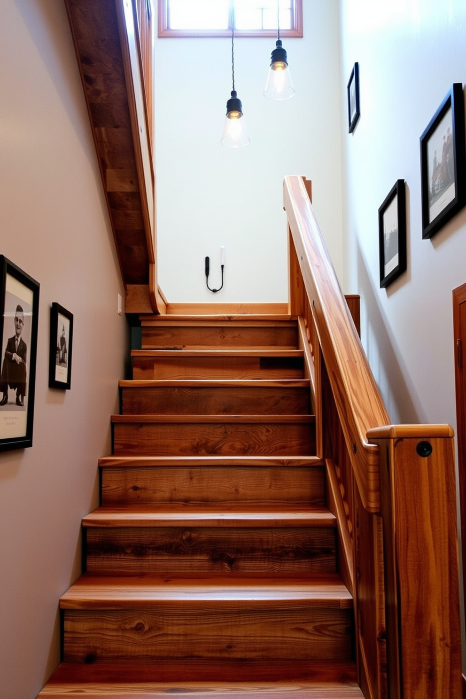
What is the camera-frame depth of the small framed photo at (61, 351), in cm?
179.4
